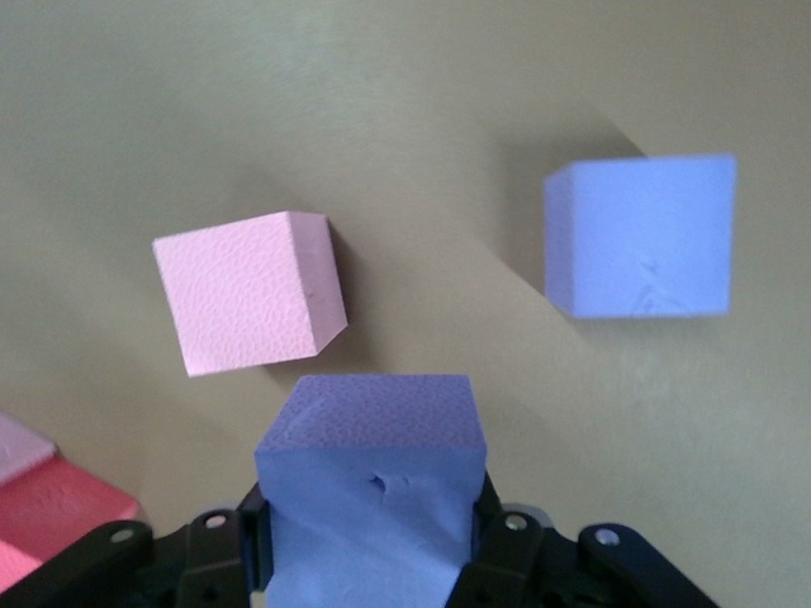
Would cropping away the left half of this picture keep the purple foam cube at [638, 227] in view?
yes
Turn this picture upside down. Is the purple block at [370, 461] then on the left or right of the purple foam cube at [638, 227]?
right
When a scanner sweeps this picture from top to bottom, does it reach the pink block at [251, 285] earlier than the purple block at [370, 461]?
yes
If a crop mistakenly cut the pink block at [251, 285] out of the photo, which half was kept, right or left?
right
